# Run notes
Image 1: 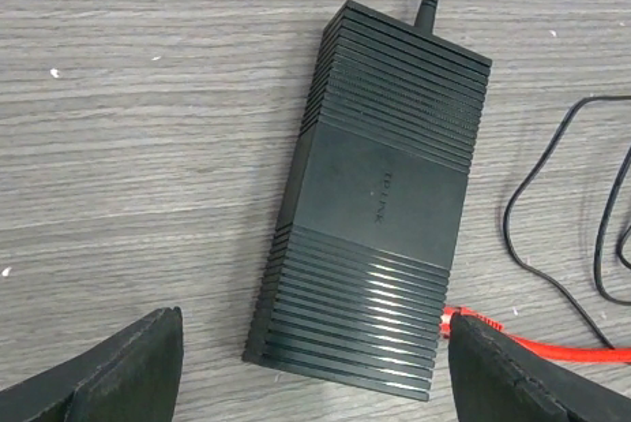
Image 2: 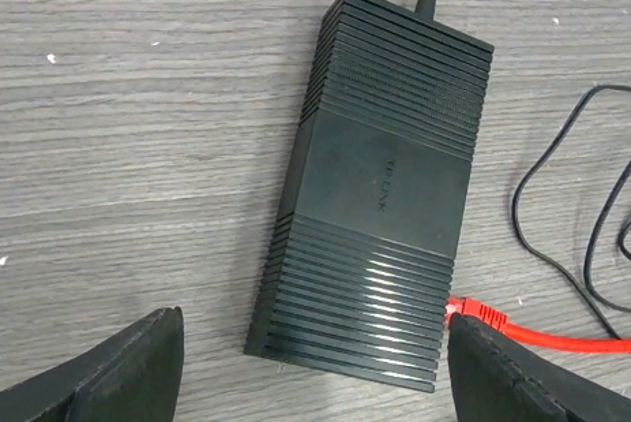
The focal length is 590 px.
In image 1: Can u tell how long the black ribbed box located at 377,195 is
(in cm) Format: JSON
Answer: {"result_cm": 13.8}
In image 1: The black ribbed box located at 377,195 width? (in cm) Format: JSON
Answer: {"result_cm": 6.8}
